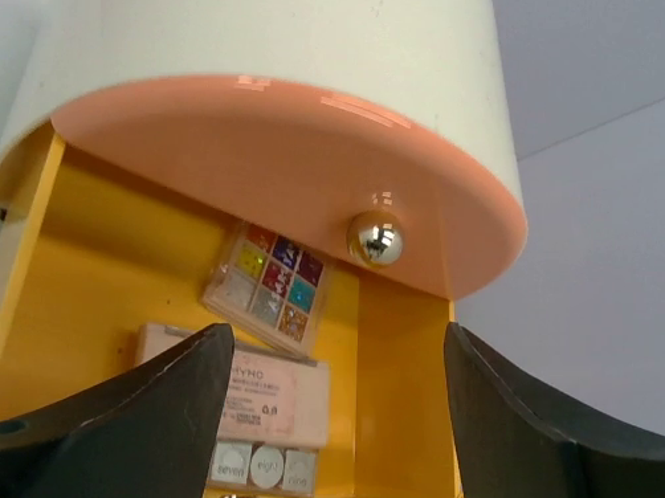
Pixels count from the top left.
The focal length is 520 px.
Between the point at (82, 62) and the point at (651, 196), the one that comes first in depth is the point at (82, 62).
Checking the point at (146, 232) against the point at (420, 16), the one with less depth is the point at (420, 16).
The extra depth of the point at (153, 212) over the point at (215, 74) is 11 centimetres.
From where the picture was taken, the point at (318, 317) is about 31 centimetres away.
